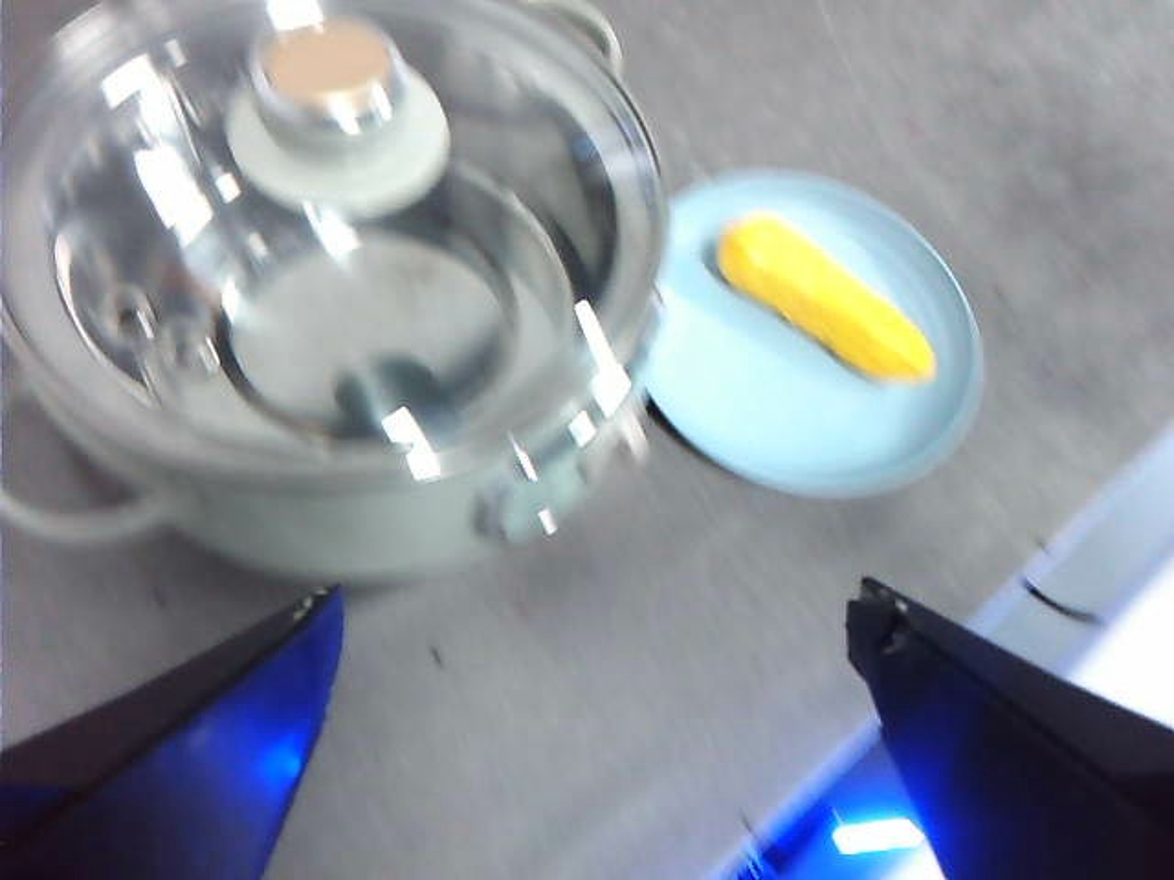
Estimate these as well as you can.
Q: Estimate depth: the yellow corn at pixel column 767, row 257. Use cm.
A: 44.5 cm
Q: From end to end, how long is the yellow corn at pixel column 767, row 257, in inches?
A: 5.2 in
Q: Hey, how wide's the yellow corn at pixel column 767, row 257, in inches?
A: 1.5 in
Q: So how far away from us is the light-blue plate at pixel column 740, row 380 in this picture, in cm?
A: 44.7 cm
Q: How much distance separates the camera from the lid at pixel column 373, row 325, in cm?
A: 40.8 cm
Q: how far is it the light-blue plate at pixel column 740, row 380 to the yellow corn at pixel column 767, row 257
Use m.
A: 0.067 m
